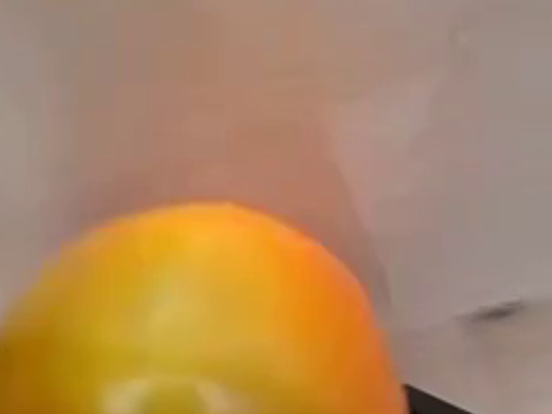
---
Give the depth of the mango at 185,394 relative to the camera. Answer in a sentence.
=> The estimated depth of the mango at 185,394 from the camera is 0.080 m.
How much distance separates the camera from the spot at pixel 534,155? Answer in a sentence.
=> The camera sees the spot at pixel 534,155 at a depth of 0.113 m.
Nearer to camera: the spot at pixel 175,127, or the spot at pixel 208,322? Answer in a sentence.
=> Comparing how far the spot at pixel 175,127 and the spot at pixel 208,322 are from the camera, the nearer is the spot at pixel 208,322.
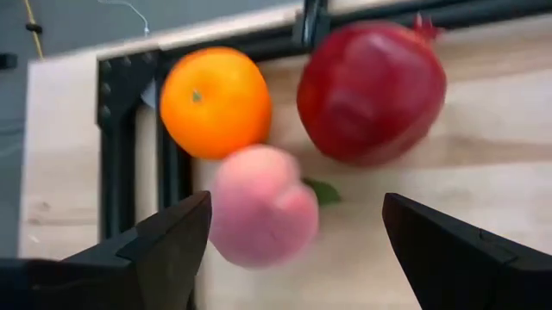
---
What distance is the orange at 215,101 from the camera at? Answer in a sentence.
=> The z-distance from the camera to the orange at 215,101 is 0.168 m.
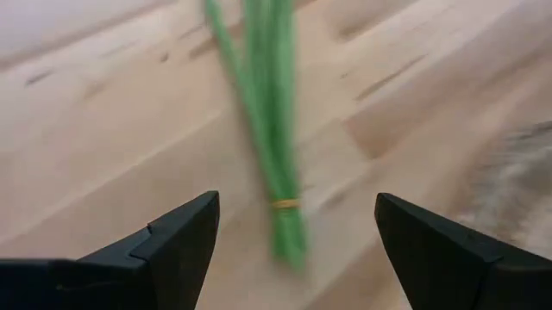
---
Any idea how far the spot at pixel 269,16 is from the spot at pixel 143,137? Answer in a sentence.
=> In the real scene, the spot at pixel 269,16 and the spot at pixel 143,137 are separated by 0.134 m, point to point.
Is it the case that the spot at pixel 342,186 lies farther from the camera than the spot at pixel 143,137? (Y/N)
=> Y
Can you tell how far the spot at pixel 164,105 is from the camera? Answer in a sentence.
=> The spot at pixel 164,105 lies at roughly 0.186 m from the camera.
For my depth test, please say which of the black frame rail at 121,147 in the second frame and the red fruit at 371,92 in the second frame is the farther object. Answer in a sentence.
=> Of the pair the black frame rail at 121,147 in the second frame and the red fruit at 371,92 in the second frame, the one farther out is the black frame rail.
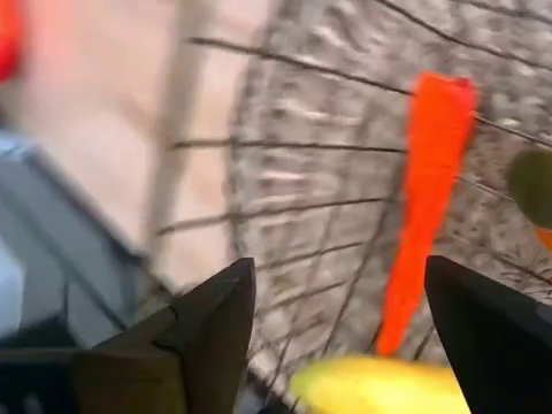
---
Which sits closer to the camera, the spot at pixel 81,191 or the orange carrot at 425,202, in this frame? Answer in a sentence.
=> In the depth comparison of the spot at pixel 81,191 and the orange carrot at 425,202, the closer one is the orange carrot at 425,202.
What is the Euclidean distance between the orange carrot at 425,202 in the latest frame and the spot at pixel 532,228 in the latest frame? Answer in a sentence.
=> Between the orange carrot at 425,202 in the latest frame and the spot at pixel 532,228 in the latest frame, the distance is 0.050 m.
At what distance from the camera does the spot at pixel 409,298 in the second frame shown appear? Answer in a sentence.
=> The spot at pixel 409,298 in the second frame shown is at a depth of 0.181 m.
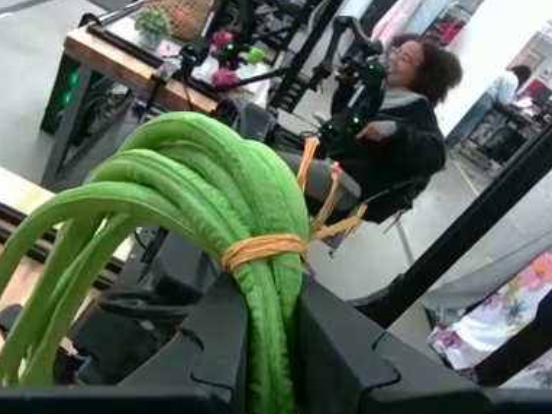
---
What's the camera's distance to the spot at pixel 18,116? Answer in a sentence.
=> The photo places the spot at pixel 18,116 at a depth of 2.575 m.
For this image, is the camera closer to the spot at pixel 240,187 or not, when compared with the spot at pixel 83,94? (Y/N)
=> Y
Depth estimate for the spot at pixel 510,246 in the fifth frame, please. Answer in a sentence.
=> From where the picture was taken, the spot at pixel 510,246 in the fifth frame is about 3.169 m away.
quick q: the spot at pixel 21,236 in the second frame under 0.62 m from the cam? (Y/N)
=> Y
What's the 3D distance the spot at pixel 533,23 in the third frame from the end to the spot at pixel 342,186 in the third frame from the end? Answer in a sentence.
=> The estimated distance from the spot at pixel 342,186 in the third frame from the end to the spot at pixel 533,23 in the third frame from the end is 0.307 m.
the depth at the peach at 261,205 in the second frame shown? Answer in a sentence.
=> Looking through the camera, the peach at 261,205 in the second frame shown is about 0.143 m away.
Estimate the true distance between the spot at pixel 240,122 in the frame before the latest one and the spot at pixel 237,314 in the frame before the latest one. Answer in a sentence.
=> In the real scene, the spot at pixel 240,122 in the frame before the latest one and the spot at pixel 237,314 in the frame before the latest one are separated by 0.193 m, point to point.
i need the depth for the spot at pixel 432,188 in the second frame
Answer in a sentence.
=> The camera sees the spot at pixel 432,188 in the second frame at a depth of 0.185 m.
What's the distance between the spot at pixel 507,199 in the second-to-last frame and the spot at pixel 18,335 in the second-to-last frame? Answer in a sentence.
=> The vector from the spot at pixel 507,199 in the second-to-last frame to the spot at pixel 18,335 in the second-to-last frame has a length of 2.853 m.
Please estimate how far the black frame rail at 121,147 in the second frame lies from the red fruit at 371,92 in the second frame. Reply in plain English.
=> Straight-line distance, the black frame rail at 121,147 in the second frame to the red fruit at 371,92 in the second frame: 0.196 m.
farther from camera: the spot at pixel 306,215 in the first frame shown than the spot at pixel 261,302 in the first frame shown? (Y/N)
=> Y
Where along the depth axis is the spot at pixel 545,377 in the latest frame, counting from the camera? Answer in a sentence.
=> The estimated depth of the spot at pixel 545,377 in the latest frame from the camera is 2.563 m.
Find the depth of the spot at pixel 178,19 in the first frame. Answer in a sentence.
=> The distance between the lens and the spot at pixel 178,19 in the first frame is 0.099 m.
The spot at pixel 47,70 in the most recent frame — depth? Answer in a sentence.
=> The distance between the lens and the spot at pixel 47,70 in the most recent frame is 3.133 m.
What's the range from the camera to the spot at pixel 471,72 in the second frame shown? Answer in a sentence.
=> In camera coordinates, the spot at pixel 471,72 in the second frame shown has a depth of 0.187 m.
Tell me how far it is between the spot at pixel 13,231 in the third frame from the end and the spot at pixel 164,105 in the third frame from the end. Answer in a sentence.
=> A straight line from the spot at pixel 13,231 in the third frame from the end to the spot at pixel 164,105 in the third frame from the end would be 0.108 m long.
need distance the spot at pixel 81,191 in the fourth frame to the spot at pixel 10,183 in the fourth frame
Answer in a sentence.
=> The real-world distance between the spot at pixel 81,191 in the fourth frame and the spot at pixel 10,183 in the fourth frame is approximately 0.175 m.
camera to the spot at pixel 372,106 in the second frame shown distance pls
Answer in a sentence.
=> The spot at pixel 372,106 in the second frame shown appears at a camera distance of 0.137 m.
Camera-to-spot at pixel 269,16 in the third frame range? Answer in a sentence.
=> The distance between the lens and the spot at pixel 269,16 in the third frame is 0.220 m.
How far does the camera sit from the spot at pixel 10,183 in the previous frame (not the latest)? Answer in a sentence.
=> From the look of it, the spot at pixel 10,183 in the previous frame (not the latest) is 0.512 m from the camera.
